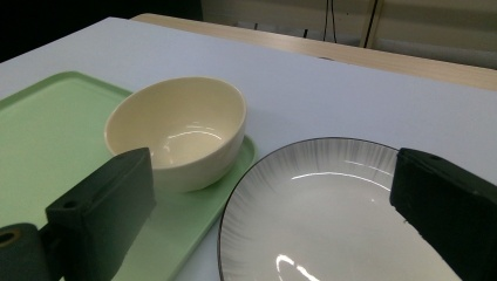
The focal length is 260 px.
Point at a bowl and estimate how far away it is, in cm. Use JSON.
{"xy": [179, 118], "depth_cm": 27.7}
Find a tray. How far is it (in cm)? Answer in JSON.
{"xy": [54, 114], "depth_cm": 34.0}
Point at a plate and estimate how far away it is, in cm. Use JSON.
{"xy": [313, 227], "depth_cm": 19.8}
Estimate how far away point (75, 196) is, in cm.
6.0
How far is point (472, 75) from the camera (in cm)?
37.4
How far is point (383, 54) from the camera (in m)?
0.434
